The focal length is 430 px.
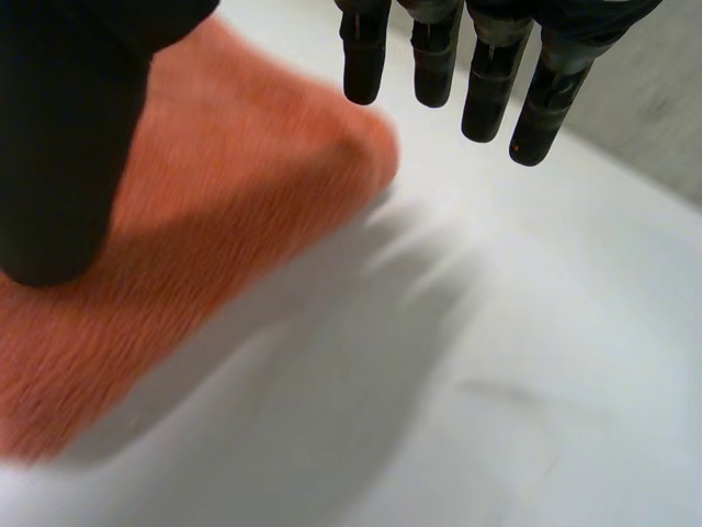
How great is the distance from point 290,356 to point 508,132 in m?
0.34

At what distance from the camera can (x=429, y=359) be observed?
0.572ft

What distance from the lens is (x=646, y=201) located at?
16.10 inches

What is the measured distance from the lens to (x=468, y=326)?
0.637ft

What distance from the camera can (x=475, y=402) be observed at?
16.7cm

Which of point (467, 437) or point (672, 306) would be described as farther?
point (672, 306)

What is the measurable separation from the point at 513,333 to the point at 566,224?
5.60 inches

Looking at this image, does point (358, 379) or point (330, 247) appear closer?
point (358, 379)

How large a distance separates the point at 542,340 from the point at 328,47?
1.135ft

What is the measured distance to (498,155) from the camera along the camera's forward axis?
1.162ft

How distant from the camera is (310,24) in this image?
0.43 m

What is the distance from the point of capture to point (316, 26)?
0.44 meters

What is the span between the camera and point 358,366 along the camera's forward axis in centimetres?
16.3

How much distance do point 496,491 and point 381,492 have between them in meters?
0.04

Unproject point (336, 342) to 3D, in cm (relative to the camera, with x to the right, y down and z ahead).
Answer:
(-0.4, 3.2, 16.7)

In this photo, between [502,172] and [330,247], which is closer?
[330,247]

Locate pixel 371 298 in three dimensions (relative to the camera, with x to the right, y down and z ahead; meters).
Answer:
(0.010, 0.017, 0.188)
